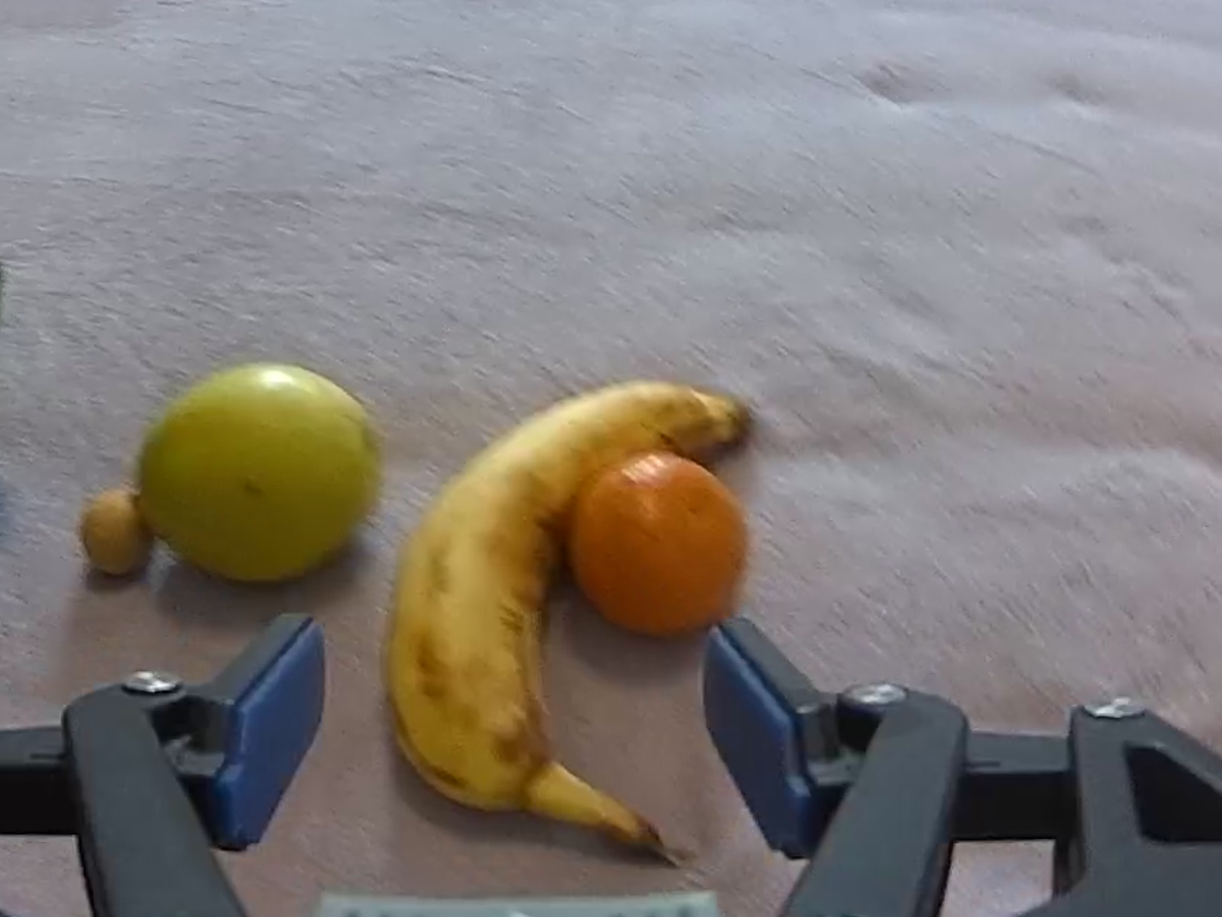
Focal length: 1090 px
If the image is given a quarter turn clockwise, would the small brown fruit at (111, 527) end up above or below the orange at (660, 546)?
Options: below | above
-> above
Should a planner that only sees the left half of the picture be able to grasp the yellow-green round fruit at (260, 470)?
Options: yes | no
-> yes
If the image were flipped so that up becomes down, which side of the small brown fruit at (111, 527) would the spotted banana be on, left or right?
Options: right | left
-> right
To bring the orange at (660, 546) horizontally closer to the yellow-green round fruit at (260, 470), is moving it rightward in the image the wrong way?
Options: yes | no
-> yes
